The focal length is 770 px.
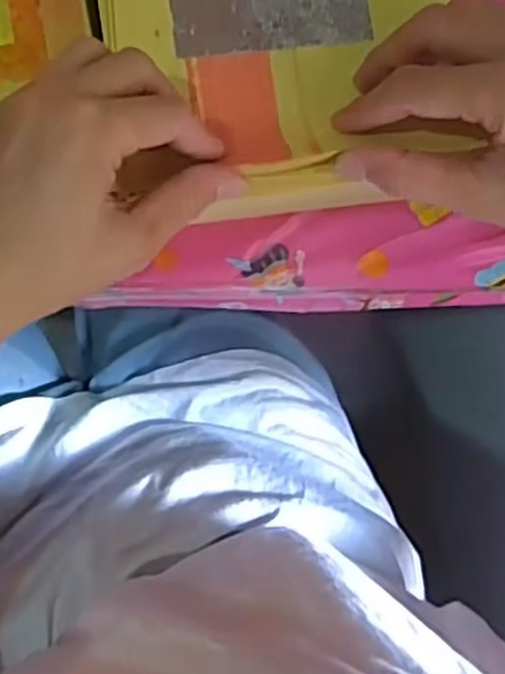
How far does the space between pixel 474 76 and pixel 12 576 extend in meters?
0.368

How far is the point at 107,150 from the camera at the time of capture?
26.6 centimetres

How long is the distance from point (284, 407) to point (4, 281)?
1.157 ft

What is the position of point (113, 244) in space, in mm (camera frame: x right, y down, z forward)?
(-53, -36, 287)

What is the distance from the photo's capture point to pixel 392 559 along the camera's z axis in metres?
0.502

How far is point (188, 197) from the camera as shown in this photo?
1.008 ft

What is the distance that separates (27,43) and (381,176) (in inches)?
7.55

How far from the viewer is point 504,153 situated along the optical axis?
29.6 centimetres

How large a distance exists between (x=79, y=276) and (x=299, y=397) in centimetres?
35.0

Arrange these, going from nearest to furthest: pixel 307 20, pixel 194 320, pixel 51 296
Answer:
pixel 51 296 < pixel 307 20 < pixel 194 320

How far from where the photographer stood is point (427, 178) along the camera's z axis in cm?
31.0

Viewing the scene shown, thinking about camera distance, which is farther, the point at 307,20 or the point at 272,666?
the point at 307,20

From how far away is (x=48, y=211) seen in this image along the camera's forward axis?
10.31 inches

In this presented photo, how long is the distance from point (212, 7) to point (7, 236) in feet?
0.501

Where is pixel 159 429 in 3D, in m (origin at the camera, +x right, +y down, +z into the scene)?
(-0.070, 0.063, 0.578)

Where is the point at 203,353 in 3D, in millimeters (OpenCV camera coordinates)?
(-40, 9, 606)

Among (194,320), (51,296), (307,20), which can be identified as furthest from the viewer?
(194,320)

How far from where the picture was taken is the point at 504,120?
28.1cm

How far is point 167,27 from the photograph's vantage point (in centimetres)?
33.2

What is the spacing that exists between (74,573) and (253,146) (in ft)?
0.877

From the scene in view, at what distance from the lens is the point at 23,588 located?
45.6 centimetres

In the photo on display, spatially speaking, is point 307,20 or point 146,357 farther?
point 146,357
